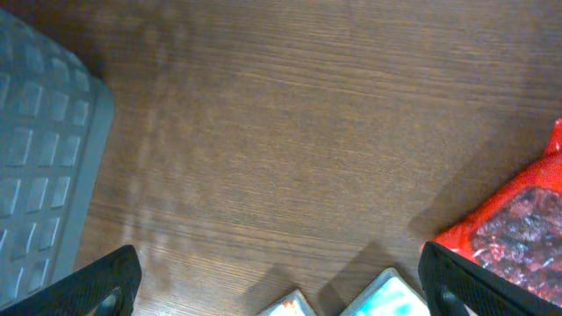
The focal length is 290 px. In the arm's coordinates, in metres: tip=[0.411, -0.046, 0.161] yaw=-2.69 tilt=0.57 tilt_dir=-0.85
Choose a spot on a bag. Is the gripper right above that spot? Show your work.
Bag: at (522, 233)
Going straight down, the gripper lands at: (310, 213)
Offset right in the image ~ 0.156 m
Offset up in the image ~ -0.008 m
Image right, in the arm's axes = (cos(yaw), sin(yaw)) = (cos(-2.69), sin(-2.69)) = (-0.900, -0.436)
Image up, in the arm's axes = (-sin(yaw), cos(yaw)) = (0.436, -0.900)
Move = offset right * image right + offset up * image up = 0.156 * (-0.900, -0.436) + (-0.008) * (0.436, -0.900) = (-0.144, -0.061) m
Goal = tip + move = (0.411, -0.046) + (-0.144, -0.061) = (0.267, -0.107) m
Distance to move = sqrt((-0.144)**2 + (-0.061)**2) = 0.156 m
Lined up (within 0.02 m)? 0.156 >= 0.02, so no
